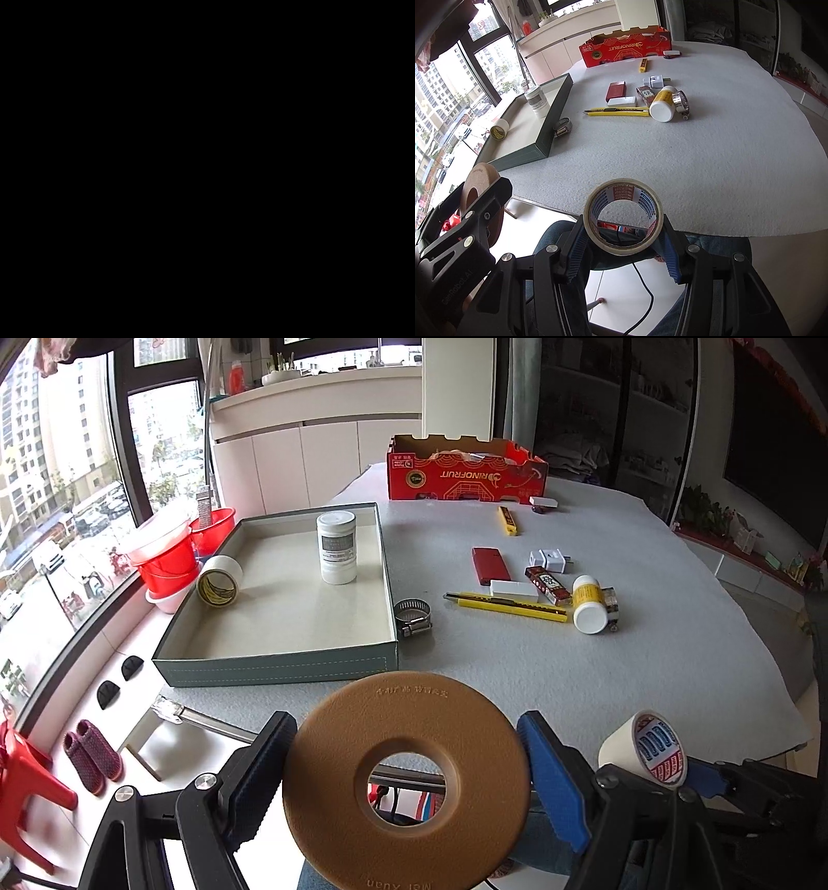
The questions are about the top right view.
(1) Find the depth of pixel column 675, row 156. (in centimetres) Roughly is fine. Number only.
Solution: 19
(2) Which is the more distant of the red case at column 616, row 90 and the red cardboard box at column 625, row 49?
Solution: red cardboard box
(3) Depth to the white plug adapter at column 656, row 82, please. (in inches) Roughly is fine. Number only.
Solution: 10
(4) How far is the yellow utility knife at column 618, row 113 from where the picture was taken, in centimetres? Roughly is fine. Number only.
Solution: 24
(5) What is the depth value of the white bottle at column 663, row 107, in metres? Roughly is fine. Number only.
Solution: 0.20
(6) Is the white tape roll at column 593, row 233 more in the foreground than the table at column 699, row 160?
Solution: yes
